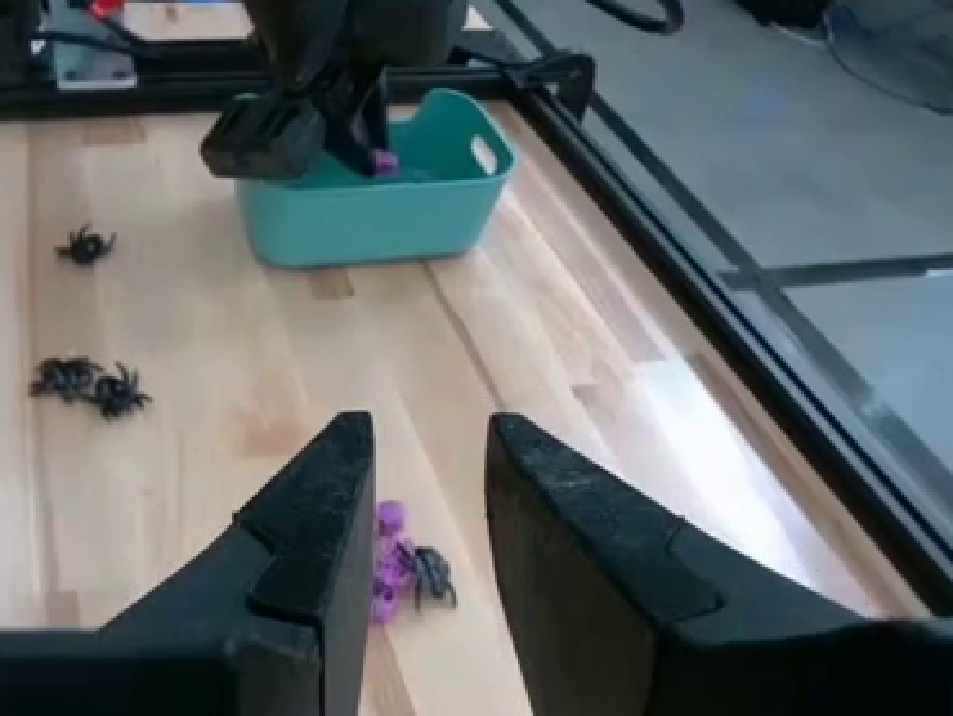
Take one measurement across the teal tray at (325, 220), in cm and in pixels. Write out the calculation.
Actual span ≈ 15.6 cm
Opposite edges: (262, 257), (509, 142)
Span in the image = √((509 − 262)² + (257 − 142)²) = 272 px
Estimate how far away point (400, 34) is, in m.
0.39
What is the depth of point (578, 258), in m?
0.50
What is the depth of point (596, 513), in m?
0.08
